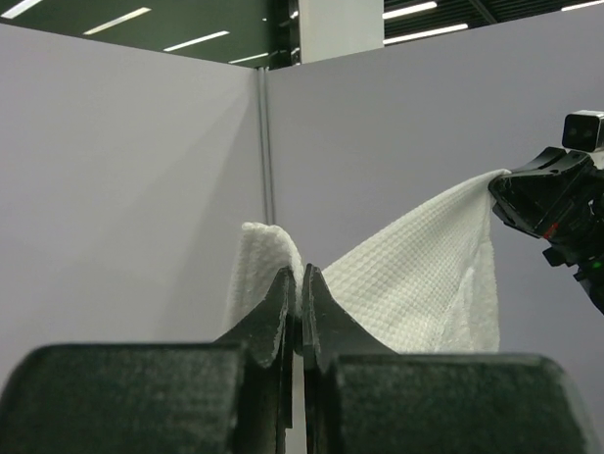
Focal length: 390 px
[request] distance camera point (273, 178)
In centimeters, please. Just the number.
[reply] 113.8
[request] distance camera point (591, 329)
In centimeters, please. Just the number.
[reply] 78.3
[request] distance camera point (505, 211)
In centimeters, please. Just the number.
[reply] 42.1
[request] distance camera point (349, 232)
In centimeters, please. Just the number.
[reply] 104.8
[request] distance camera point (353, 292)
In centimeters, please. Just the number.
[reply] 18.2
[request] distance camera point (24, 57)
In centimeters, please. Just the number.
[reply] 65.0
